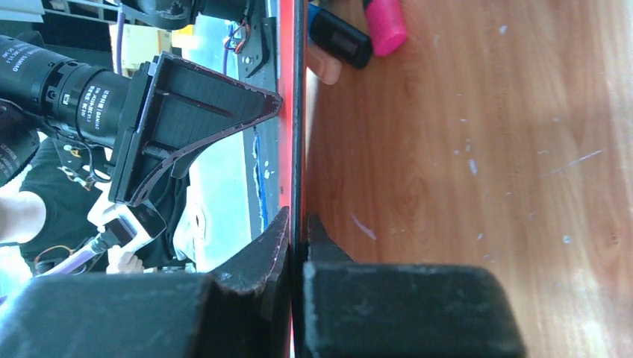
Does the gap between the lens and the spot at pixel (497, 93) exceed 99 mm? Reply YES or NO.
YES
what is distance of the spot at pixel (123, 107) to the camera
roughly 218 mm
Can you tell how far the spot at pixel (563, 51) is from the camera?
roughly 136 mm
From the camera's point of view, is the spot at pixel (574, 205) more than 100 mm away? Reply YES or NO.
YES
Quick one: depth of the spot at pixel (603, 182)?
roughly 127 mm
